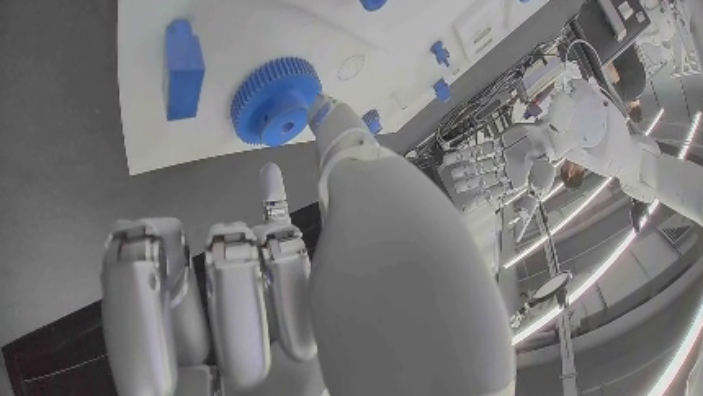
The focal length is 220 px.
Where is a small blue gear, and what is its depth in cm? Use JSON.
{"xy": [272, 105], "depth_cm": 11.7}
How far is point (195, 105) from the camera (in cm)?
7.0
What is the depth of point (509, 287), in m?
3.101
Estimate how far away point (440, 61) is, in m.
0.182
